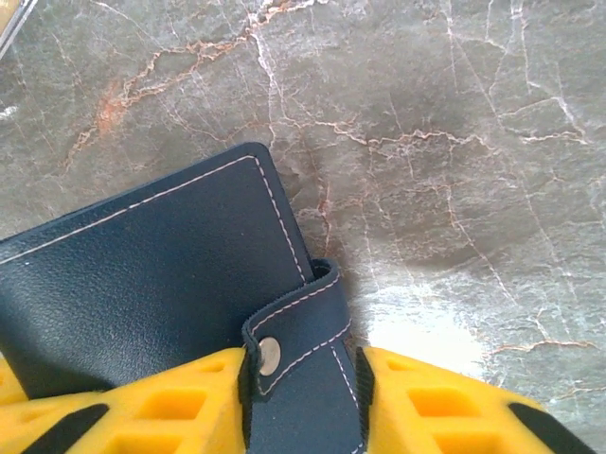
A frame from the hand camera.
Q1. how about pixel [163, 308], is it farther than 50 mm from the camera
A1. yep

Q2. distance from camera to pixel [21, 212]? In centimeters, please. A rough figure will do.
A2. 16 cm

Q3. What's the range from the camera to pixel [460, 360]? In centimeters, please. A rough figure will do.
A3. 12 cm

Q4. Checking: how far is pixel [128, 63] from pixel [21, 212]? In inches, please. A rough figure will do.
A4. 3 in

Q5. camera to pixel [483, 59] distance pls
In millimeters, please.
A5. 98 mm

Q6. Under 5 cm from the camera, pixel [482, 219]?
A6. nope

